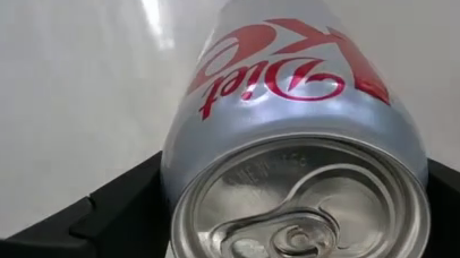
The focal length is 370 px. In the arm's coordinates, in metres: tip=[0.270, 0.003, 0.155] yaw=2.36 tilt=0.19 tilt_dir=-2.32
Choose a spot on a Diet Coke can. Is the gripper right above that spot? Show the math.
Diet Coke can: at (291, 169)
Where the gripper would land: (287, 168)
Error right in the image ≈ -0.001 m
Error up in the image ≈ 0.008 m
Image right, in the arm's axes = (cos(yaw), sin(yaw)) = (cos(2.36), sin(2.36)) = (-0.710, 0.704)
Image up, in the arm's axes = (-sin(yaw), cos(yaw)) = (-0.704, -0.710)
Move = error right * image right + error up * image up = -0.001 * (-0.710, 0.704) + 0.008 * (-0.704, -0.710) = (-0.005, -0.006) m
Target = tip + move = (0.270, 0.003) + (-0.005, -0.006) = (0.265, -0.003) m
Distance to move = sqrt((-0.005)^2 + (-0.006)^2) = 0.008 m
Lined up (within 0.02 m)? 0.008 < 0.02, so yes
